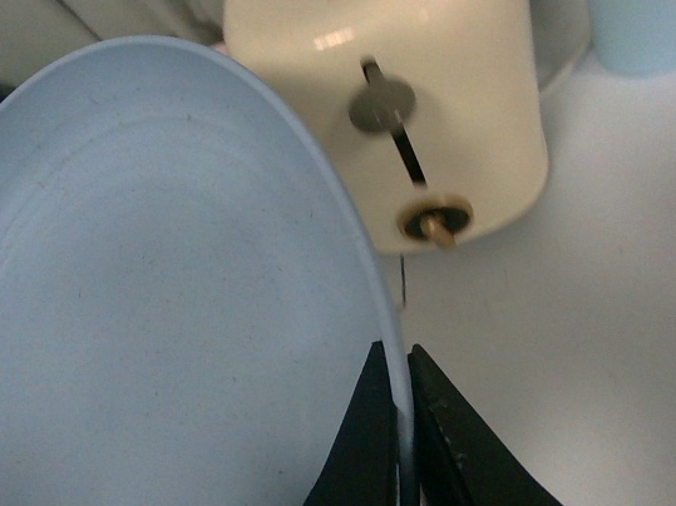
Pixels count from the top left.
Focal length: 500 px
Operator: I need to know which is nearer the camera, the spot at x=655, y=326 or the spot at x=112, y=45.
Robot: spot at x=112, y=45
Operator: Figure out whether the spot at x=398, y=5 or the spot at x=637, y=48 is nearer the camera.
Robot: spot at x=398, y=5
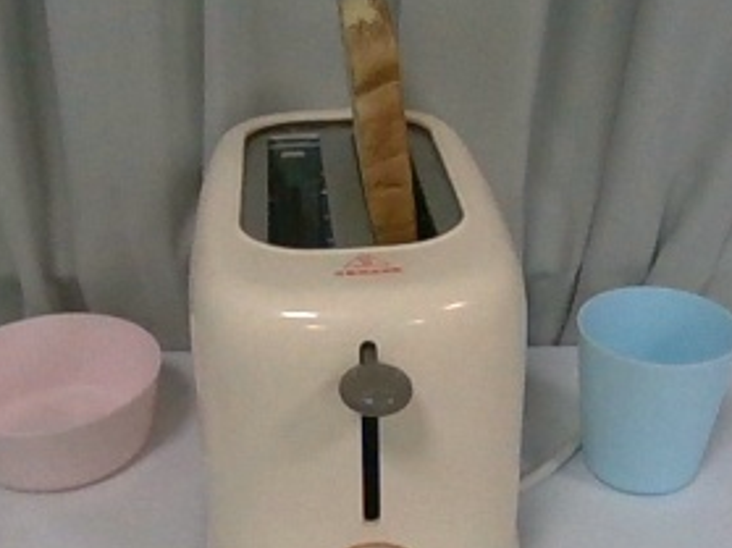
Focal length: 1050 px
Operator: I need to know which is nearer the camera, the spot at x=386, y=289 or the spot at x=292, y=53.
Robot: spot at x=386, y=289
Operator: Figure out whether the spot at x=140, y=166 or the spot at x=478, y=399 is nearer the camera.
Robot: spot at x=478, y=399
